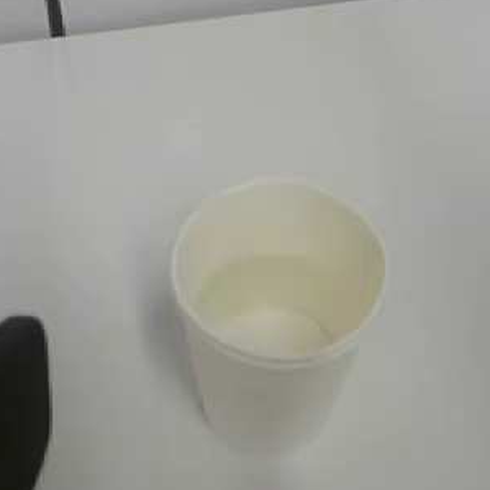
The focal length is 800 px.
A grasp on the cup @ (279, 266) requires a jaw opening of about 64 mm.
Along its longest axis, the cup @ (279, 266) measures 89 mm.
